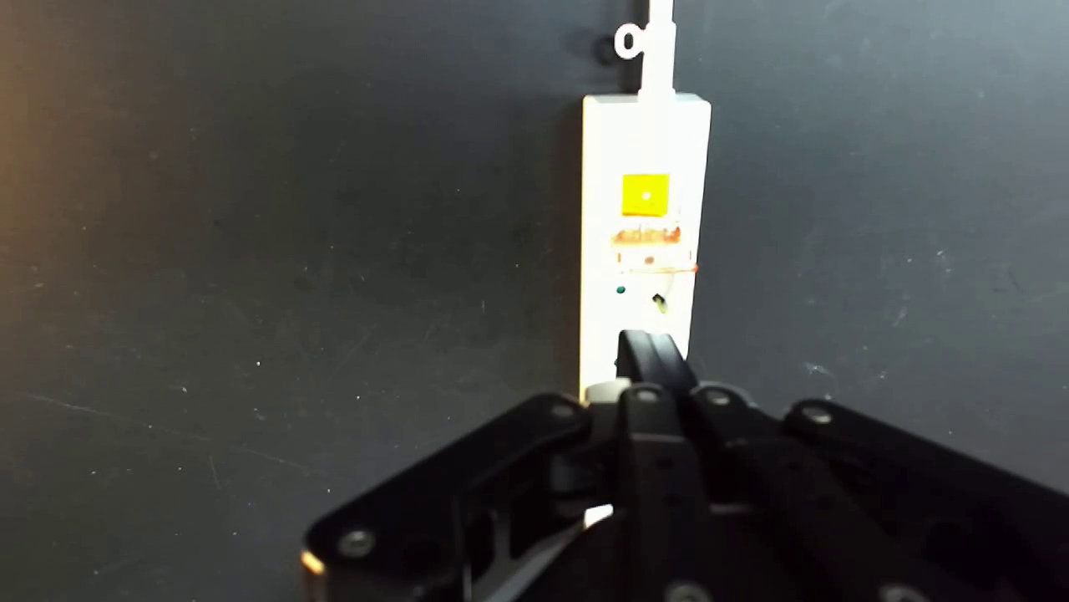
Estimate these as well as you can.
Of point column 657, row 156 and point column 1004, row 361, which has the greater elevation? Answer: Point column 657, row 156
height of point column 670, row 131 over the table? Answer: 3.1 cm
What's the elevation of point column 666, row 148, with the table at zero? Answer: 3.1 cm
